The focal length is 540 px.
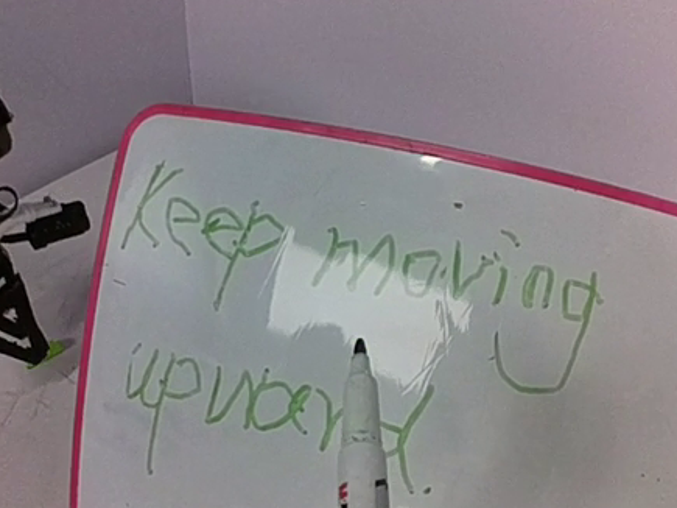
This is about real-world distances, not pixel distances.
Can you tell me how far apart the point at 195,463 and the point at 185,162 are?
15.8 cm

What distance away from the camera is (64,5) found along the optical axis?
0.671m

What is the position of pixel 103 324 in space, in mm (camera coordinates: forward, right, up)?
(282, -133, -39)

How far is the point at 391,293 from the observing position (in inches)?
9.29

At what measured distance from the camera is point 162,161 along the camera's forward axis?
0.894 ft

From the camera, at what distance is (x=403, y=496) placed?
0.232 metres

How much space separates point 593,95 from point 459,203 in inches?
15.64

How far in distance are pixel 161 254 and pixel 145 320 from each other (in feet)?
0.119

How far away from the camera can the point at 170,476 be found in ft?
0.879

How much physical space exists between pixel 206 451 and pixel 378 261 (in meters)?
0.135

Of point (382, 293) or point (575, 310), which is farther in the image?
point (382, 293)

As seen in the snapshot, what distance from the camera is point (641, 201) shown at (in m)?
0.207

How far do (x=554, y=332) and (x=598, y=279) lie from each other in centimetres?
3.0

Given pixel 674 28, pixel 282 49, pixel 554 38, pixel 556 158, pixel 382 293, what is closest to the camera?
pixel 382 293

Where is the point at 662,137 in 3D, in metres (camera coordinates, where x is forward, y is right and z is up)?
(0.490, 0.343, 0.128)

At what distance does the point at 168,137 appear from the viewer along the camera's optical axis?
27.2 centimetres

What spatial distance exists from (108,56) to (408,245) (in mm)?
744

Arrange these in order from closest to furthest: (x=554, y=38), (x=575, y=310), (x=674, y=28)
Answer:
(x=575, y=310)
(x=674, y=28)
(x=554, y=38)

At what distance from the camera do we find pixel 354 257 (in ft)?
0.792

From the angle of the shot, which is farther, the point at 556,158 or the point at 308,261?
the point at 556,158

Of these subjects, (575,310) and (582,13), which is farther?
(582,13)

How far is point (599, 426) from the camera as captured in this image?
20.7cm

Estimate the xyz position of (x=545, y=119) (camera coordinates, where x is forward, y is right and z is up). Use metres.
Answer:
(0.571, 0.236, 0.157)
